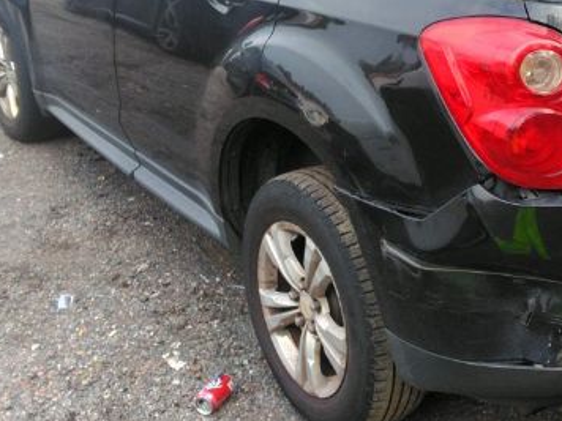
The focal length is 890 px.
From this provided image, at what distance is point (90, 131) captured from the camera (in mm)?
4045

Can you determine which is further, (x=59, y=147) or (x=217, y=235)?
(x=59, y=147)

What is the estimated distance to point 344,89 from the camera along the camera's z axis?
2.19 m

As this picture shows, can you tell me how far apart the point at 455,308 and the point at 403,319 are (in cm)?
17

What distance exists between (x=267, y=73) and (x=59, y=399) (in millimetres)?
1290

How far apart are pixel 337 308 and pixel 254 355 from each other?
2.17 feet

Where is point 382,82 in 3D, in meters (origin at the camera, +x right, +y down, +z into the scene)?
(0.24, -0.30, 2.09)

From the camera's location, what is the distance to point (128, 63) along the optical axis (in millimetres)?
3413

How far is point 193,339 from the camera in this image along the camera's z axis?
3273 millimetres

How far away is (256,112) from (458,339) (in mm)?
895

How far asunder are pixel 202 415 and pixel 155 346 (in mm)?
453

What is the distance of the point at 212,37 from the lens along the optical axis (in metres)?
2.76

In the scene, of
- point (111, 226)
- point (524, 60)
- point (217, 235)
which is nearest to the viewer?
point (524, 60)

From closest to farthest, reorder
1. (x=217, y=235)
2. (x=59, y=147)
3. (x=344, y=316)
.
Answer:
1. (x=344, y=316)
2. (x=217, y=235)
3. (x=59, y=147)

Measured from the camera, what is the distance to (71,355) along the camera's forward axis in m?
3.25

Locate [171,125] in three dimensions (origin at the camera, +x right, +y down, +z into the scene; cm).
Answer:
(-38, -30, 321)

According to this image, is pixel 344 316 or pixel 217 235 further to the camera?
pixel 217 235

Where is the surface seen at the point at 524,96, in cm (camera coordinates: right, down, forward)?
(52, -24, 187)

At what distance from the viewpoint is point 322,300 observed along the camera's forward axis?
2.58m

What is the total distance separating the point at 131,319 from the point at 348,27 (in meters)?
1.66

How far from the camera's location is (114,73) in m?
3.57

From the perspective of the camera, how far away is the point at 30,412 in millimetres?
2977
